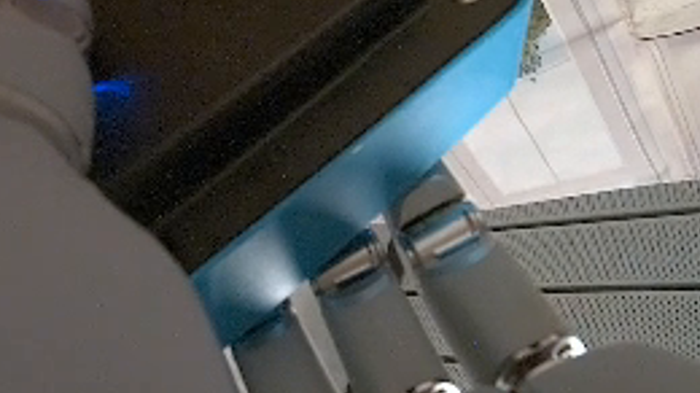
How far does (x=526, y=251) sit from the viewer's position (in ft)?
5.524

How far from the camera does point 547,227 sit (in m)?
1.686

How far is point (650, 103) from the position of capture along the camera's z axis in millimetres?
746

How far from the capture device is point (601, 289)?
4.999 ft

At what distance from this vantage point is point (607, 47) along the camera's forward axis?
0.711 metres

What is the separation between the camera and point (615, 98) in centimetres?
75.2
